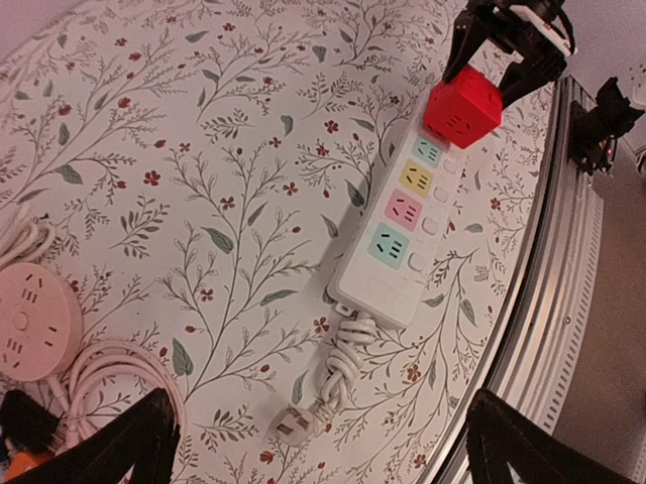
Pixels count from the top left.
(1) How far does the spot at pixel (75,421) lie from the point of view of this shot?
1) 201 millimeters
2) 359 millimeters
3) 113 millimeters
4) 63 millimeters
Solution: 1
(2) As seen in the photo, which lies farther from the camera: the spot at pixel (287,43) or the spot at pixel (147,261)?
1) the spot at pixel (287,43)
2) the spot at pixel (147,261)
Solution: 1
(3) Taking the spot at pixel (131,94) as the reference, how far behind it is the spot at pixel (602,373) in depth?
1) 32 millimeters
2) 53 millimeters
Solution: 2
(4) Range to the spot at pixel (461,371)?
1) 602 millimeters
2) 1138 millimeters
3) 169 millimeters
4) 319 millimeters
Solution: 4
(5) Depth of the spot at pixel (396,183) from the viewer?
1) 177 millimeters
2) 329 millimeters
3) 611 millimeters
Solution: 2
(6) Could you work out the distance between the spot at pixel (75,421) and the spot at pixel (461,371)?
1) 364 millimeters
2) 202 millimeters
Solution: 1
